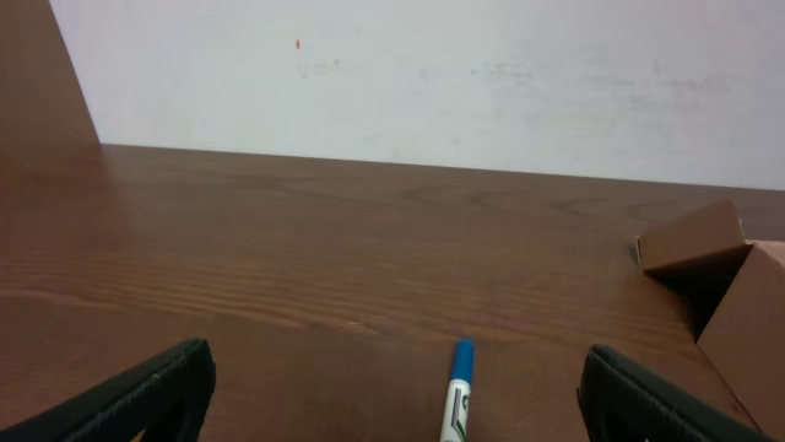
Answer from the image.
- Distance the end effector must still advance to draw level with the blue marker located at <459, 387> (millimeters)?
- 121 millimeters.
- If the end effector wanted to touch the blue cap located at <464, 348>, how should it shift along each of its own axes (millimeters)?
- 53 millimeters right; 149 millimeters down; 161 millimeters forward.
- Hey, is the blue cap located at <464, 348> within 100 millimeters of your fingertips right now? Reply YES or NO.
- NO.
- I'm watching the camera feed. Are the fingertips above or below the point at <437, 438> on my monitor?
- Above.
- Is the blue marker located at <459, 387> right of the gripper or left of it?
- Right.
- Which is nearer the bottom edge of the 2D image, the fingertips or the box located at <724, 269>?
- The fingertips.
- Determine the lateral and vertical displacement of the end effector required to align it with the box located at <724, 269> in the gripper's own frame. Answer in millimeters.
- 274 millimeters right; 107 millimeters down.
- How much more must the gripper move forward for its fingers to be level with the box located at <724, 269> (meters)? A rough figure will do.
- 0.21 meters.
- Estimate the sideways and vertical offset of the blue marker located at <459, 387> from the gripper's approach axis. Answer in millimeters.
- 44 millimeters right; 146 millimeters down.
